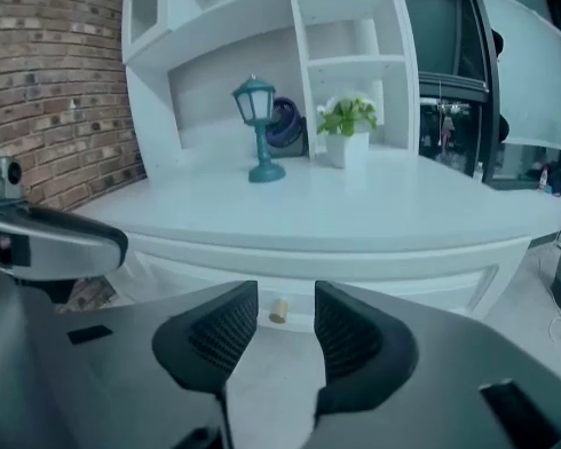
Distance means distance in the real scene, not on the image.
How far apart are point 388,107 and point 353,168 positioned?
0.363 meters

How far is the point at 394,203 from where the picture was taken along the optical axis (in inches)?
7.15

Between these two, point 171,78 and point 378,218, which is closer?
point 378,218

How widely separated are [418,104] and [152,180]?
889mm

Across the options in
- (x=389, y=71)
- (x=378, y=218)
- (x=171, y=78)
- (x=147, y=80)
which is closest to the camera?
(x=378, y=218)

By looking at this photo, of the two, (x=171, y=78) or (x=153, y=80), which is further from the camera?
(x=171, y=78)

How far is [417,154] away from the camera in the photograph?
36.8 centimetres

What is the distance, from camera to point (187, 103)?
0.715 m

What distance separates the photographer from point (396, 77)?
1.047 ft

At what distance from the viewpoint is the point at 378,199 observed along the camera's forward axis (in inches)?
7.64

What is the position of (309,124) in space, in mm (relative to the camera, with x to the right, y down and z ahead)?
(78, -263, 408)

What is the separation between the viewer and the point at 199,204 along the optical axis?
0.845 feet

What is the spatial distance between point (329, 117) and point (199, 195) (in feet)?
0.924

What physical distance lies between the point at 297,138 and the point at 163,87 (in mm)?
751

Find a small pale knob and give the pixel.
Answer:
[277, 310]

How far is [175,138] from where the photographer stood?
753 mm

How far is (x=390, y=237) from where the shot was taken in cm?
13.7

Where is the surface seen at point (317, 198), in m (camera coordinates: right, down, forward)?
(0.048, -0.033, 0.221)
